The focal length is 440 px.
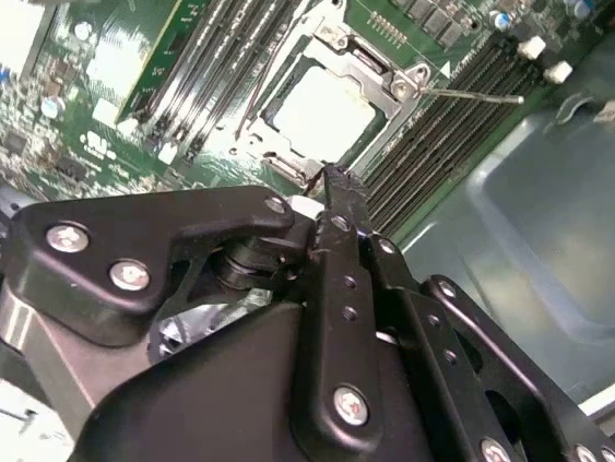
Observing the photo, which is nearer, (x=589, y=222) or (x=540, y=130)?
(x=589, y=222)

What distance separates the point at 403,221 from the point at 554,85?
10.8 cm

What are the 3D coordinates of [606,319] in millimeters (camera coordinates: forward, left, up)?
(148, -102, -30)

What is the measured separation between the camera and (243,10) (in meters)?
0.202

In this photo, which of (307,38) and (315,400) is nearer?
(315,400)

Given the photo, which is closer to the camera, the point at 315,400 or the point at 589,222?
the point at 315,400

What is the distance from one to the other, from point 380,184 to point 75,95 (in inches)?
6.83

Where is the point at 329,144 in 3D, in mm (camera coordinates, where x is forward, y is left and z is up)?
(233, -12, 47)

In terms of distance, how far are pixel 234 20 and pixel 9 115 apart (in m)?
0.134

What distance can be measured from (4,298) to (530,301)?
0.585 ft

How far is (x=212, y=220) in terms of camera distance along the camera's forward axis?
93mm

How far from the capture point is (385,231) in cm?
27.0

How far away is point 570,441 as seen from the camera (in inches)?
3.25

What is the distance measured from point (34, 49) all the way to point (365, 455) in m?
0.237

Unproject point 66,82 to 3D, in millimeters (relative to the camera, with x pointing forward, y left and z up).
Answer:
(220, 125, 77)

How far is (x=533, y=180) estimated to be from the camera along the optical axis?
8.43 inches

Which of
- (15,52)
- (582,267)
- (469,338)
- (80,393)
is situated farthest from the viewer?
(15,52)

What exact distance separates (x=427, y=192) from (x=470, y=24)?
9.2 centimetres

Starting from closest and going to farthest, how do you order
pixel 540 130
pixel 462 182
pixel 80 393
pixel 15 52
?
pixel 80 393, pixel 15 52, pixel 540 130, pixel 462 182

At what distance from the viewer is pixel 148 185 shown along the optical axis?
25.3 centimetres

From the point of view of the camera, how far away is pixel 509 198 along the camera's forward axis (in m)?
0.222

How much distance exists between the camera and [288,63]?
21.5 cm

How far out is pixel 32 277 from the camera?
2.53 inches
